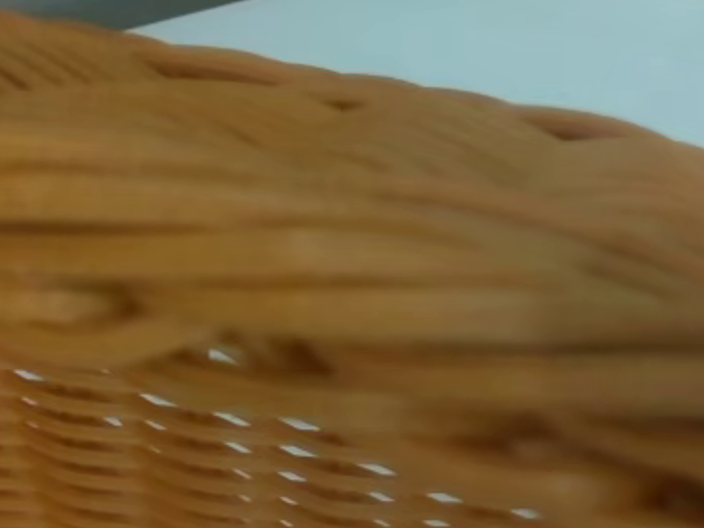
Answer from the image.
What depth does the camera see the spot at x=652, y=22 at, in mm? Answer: 522
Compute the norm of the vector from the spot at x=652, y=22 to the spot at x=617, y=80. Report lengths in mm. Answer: 30
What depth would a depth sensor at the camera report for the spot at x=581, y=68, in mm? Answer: 525
